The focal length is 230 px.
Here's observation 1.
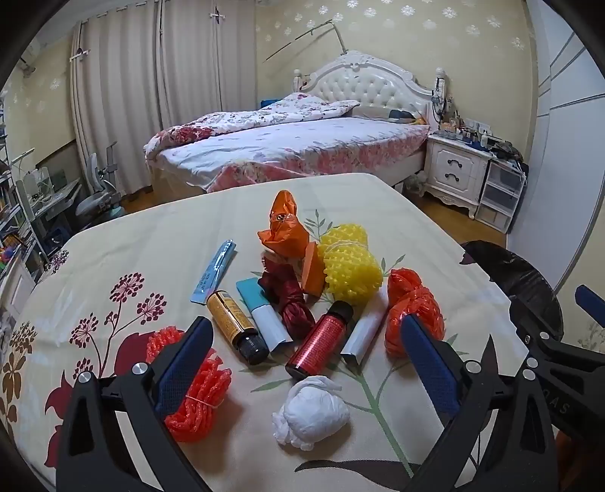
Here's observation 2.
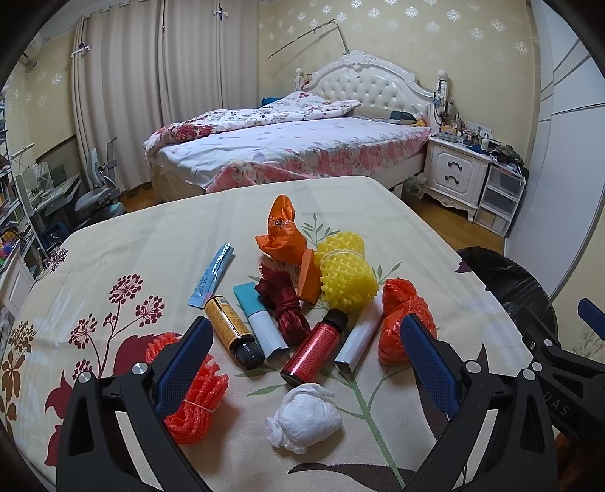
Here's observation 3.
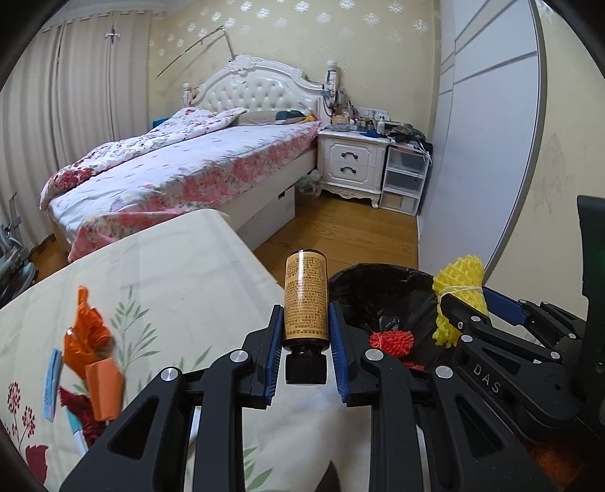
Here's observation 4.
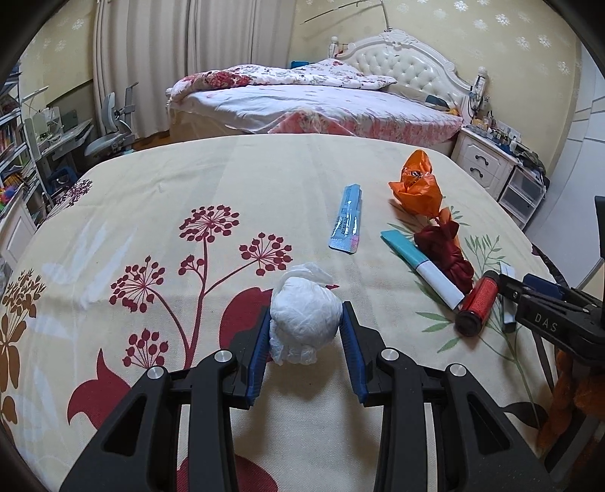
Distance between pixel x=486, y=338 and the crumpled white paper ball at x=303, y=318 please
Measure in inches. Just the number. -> 6.2
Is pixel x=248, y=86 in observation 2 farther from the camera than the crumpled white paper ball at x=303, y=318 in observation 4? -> yes
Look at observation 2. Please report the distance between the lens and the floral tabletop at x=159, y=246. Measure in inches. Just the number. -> 11.8
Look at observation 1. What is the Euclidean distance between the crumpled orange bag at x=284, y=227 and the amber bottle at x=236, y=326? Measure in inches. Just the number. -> 4.4
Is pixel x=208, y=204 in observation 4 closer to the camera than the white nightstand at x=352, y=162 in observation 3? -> yes
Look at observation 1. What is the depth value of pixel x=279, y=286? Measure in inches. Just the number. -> 7.9
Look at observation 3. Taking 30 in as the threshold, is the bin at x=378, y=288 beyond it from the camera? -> no
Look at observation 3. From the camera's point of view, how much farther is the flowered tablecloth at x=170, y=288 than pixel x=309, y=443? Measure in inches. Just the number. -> 4.5
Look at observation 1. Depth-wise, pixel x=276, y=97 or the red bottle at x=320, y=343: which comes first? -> red bottle at x=320, y=343
